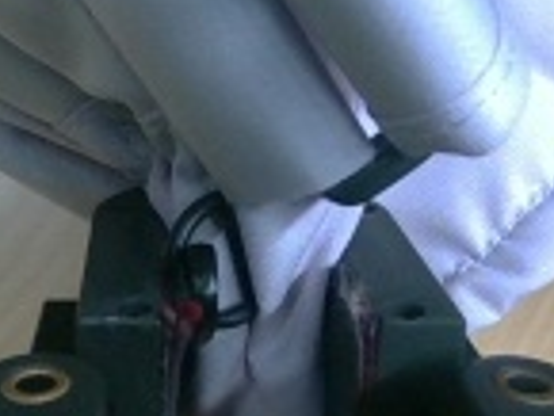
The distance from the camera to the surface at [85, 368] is 2.8 inches.
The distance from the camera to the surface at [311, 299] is 3.5 inches.
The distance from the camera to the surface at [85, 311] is 3.0 inches.
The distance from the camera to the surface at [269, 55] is 3.0 inches.
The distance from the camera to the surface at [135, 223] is 3.6 inches.
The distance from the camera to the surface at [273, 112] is 3.1 inches.
